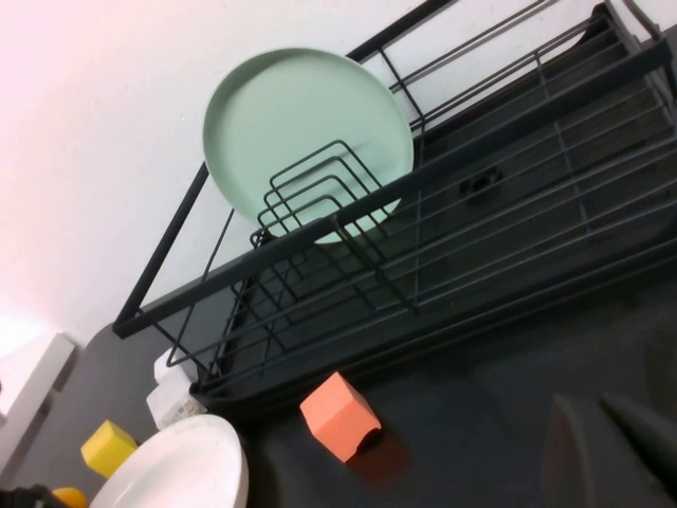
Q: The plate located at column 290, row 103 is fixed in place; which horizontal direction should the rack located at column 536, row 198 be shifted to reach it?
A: left
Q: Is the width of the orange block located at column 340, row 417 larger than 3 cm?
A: yep
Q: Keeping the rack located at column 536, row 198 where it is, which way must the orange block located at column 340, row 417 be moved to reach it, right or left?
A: right
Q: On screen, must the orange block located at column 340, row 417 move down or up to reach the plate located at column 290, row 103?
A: up
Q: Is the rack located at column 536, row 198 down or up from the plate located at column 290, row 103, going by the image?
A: down
